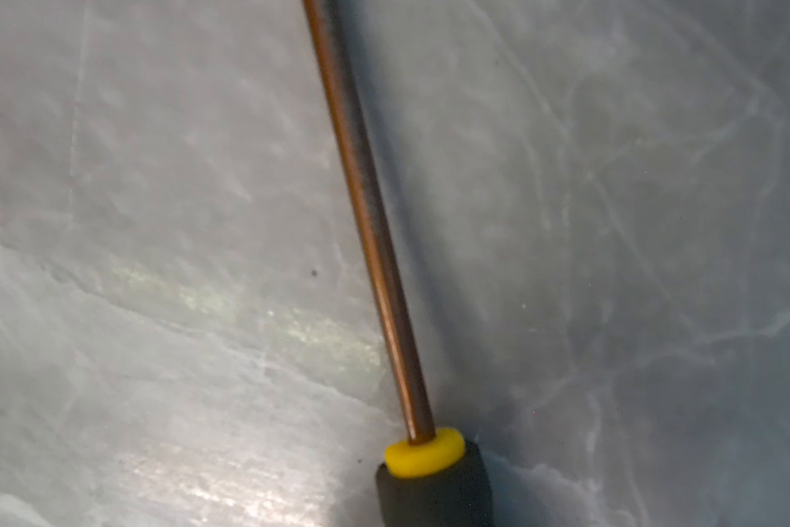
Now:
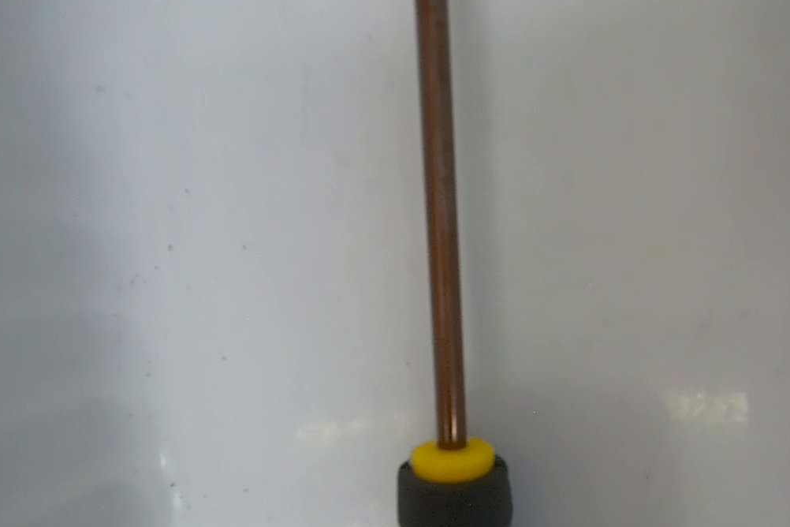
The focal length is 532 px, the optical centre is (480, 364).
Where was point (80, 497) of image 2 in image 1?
out of view
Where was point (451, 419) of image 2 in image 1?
moved
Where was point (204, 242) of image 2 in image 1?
out of view
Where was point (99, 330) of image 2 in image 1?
out of view
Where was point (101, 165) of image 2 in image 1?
out of view
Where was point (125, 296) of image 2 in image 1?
out of view
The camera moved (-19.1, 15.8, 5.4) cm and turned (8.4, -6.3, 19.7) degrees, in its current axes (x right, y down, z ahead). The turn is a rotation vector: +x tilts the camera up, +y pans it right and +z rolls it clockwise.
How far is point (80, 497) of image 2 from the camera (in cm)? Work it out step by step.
Match in image 1: out of view, so can't triangulate
Depth ≈ 9.2 cm
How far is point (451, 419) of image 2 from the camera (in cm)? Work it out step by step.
Match in image 1: it moved, so can't triangulate
Depth ≈ 8.7 cm
